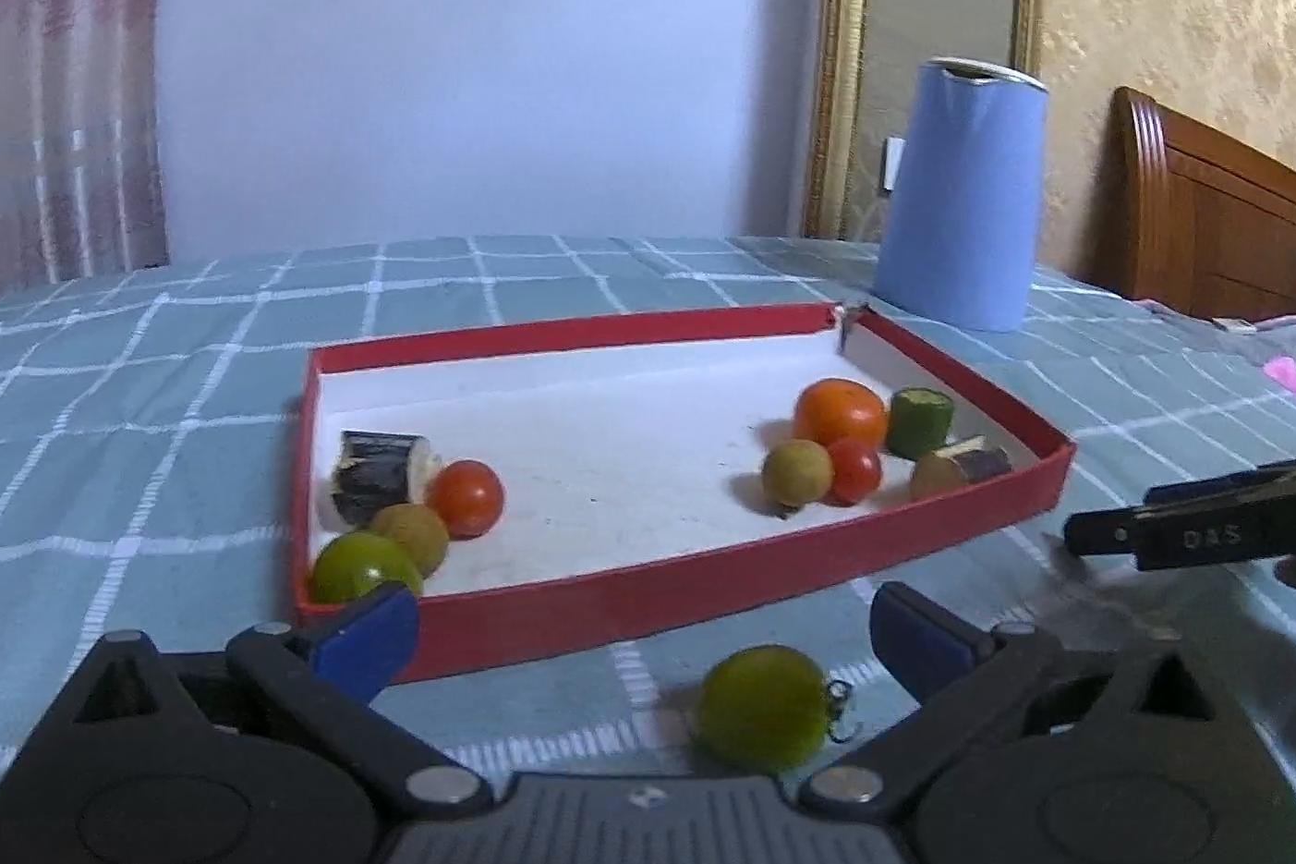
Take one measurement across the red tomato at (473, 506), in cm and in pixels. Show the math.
Actual size ≈ 2.7 cm
Edge pixels: (445, 466), (490, 529)
Size in pixels = √((490 - 445)² + (529 - 466)²) = 77 px
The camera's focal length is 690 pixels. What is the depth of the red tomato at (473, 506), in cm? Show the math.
Distance = focal length · actual size / size in pixels = 690 · 2.7 / 77 = 24.2 cm
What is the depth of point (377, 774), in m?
0.061
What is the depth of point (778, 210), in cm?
117.0
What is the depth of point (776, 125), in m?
1.101
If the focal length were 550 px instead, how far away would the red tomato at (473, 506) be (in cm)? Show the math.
Distance = focal length · actual size / size in pixels = 550 · 2.7 / 77 = 19.3 cm
